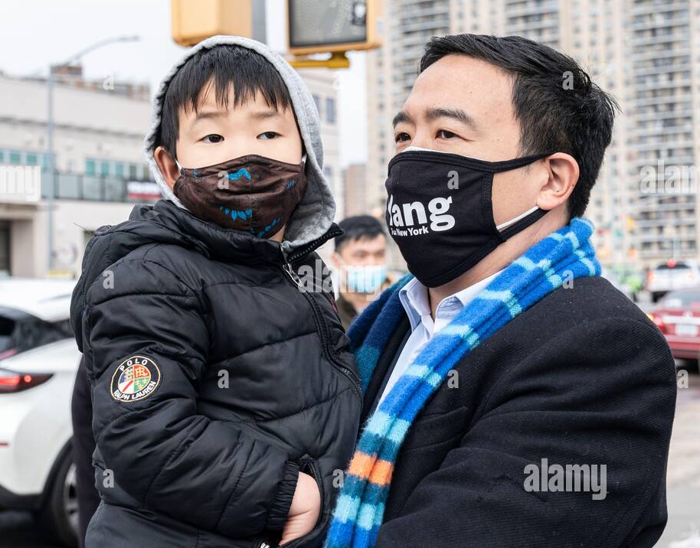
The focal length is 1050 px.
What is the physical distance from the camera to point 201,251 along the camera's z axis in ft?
6.70

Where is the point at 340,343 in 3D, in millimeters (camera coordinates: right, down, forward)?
(-20, 144, 2181)

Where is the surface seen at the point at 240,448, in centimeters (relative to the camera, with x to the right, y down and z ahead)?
(-19, 30, 183)

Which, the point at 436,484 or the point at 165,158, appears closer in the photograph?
the point at 436,484

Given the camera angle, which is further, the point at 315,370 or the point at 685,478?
the point at 685,478

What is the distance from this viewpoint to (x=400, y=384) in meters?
1.82

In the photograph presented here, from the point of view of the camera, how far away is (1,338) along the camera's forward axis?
717 centimetres

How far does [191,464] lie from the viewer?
179 cm

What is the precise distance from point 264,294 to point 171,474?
0.44 metres

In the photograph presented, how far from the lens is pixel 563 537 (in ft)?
5.30

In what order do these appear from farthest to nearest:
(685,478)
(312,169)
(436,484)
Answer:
(685,478) → (312,169) → (436,484)

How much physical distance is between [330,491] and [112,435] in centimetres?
41

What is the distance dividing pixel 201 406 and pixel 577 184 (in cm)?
84

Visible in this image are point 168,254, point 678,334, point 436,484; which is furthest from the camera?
point 678,334

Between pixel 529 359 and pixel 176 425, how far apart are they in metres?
0.61

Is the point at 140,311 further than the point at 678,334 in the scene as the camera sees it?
No

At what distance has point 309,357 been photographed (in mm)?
2051

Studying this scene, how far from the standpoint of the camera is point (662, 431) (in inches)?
66.6

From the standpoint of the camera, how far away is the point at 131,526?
1859 millimetres

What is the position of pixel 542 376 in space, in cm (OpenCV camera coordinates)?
(31, 16, 168)

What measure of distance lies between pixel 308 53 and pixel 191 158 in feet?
14.1

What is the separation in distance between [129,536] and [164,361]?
32cm

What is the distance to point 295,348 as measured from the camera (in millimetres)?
2036
